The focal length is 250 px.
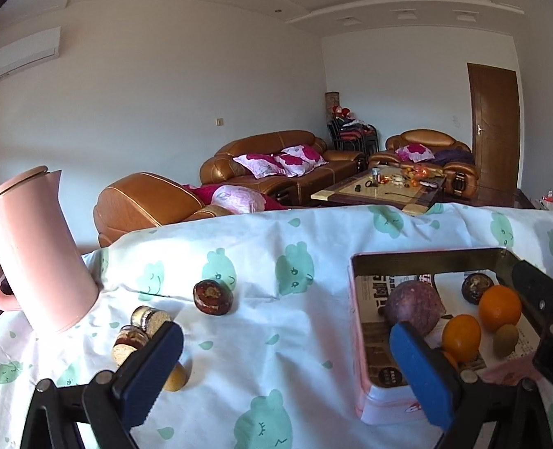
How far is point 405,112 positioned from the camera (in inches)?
138.19

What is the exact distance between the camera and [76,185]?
1.603 m

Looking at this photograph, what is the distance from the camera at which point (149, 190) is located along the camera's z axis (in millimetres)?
1121

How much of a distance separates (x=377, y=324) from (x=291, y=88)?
3.970 metres

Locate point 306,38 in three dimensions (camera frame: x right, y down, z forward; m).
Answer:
(0.486, -3.341, 3.536)

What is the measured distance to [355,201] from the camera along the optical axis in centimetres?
151.9

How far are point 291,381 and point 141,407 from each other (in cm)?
12.4

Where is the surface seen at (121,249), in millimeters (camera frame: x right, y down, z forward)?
(-228, 31, 317)

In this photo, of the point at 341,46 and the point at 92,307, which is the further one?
the point at 341,46

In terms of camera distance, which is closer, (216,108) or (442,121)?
(216,108)

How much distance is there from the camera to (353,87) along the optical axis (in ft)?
12.731

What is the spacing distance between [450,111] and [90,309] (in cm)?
455.9

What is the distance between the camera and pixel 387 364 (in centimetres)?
15.8

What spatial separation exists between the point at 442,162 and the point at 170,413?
11.854 feet

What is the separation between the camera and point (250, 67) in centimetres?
284.1

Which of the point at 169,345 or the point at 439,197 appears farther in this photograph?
the point at 439,197

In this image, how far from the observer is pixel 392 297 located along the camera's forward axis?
177 mm

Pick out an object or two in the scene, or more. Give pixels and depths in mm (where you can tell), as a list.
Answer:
- patterned cloth (260, 423): 127 mm
- purple fruit (414, 306): 158 mm
- pink kettle (26, 251)
